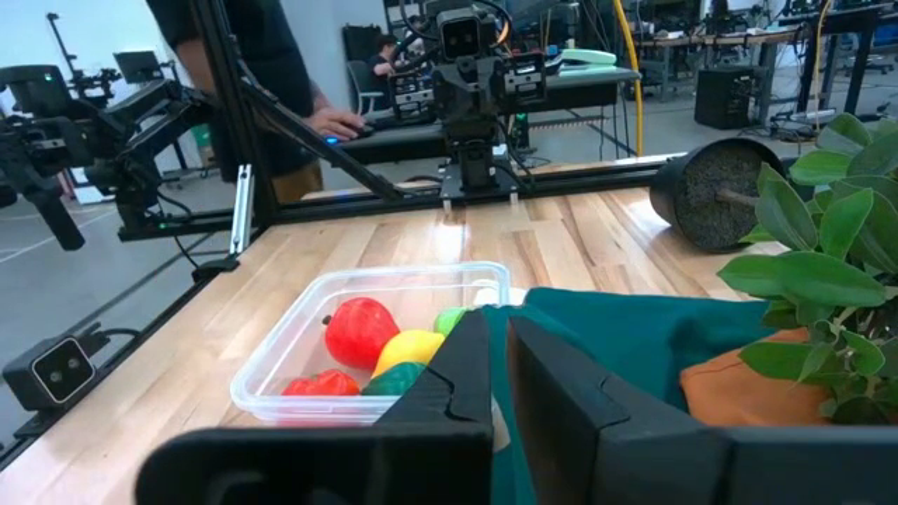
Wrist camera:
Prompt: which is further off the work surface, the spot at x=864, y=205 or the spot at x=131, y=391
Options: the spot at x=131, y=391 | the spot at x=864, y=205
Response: the spot at x=864, y=205

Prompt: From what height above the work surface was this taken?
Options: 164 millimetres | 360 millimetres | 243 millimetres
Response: 243 millimetres

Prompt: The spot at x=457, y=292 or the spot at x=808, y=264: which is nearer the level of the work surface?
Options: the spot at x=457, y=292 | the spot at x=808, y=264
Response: the spot at x=457, y=292

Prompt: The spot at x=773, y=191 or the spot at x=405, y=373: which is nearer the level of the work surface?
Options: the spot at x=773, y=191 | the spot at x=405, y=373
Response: the spot at x=405, y=373

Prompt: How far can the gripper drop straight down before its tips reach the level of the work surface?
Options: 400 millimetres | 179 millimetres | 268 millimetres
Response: 179 millimetres

